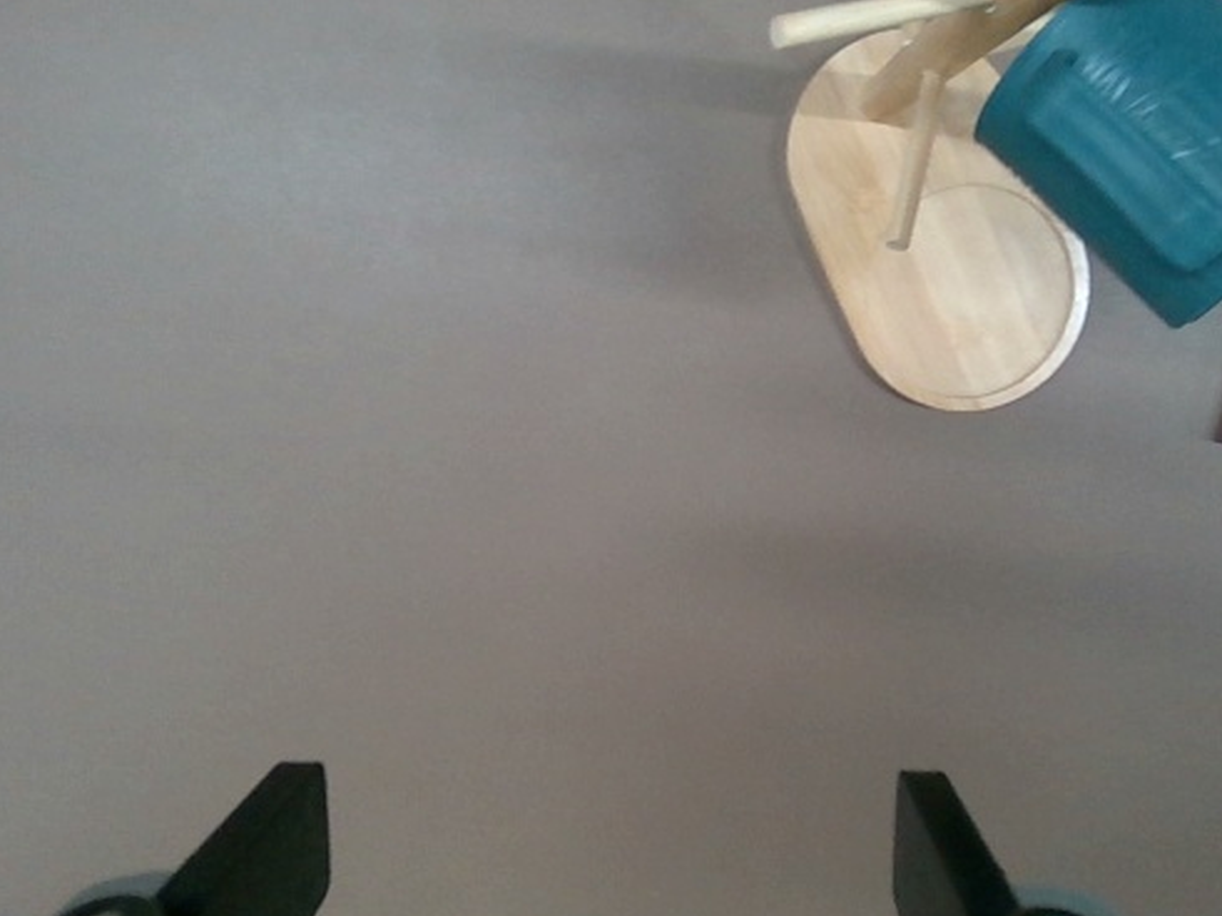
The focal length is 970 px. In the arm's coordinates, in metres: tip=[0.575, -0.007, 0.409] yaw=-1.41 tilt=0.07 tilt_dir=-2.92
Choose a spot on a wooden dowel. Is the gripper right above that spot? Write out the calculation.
Wooden dowel: at (857, 16)
Spot straight below the gripper: (654, 459)
Gap right in the picture: about 0.070 m
Gap up in the picture: about 0.175 m
Picture right, in the arm's axes = (cos(yaw), sin(yaw)) = (cos(-1.41), sin(-1.41)) = (0.160, -0.987)
Picture up, in the arm's axes = (-sin(yaw), cos(yaw)) = (0.987, 0.160)
Move = gap right * picture right + gap up * picture up = 0.070 * (0.160, -0.987) + 0.175 * (0.987, 0.160) = (0.184, -0.041) m
Target = tip + move = (0.575, -0.007) + (0.184, -0.041) = (0.759, -0.048) m
Length of the move = sqrt(0.184^2 + (-0.041)^2) = 0.189 m
Lined up (within 0.02 m)? 0.189 >= 0.02, so no
